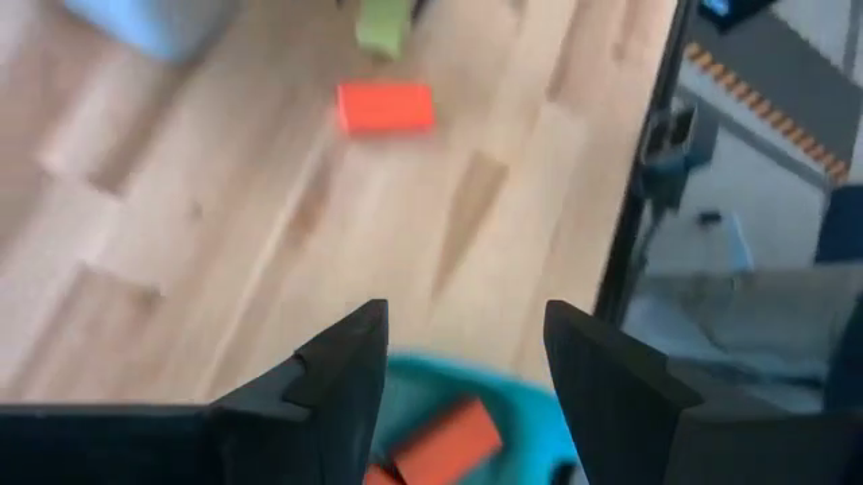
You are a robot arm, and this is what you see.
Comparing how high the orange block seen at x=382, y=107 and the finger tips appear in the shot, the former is higher.
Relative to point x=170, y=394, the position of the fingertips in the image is higher.
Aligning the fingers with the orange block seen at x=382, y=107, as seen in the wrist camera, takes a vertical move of 44 mm up.
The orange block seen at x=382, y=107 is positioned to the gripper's left.
